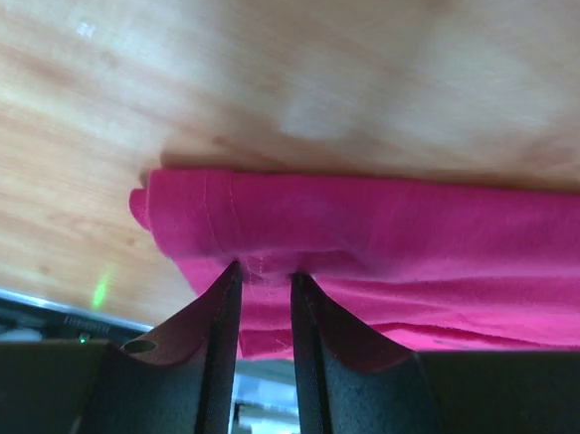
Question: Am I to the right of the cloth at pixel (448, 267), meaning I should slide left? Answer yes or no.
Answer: no

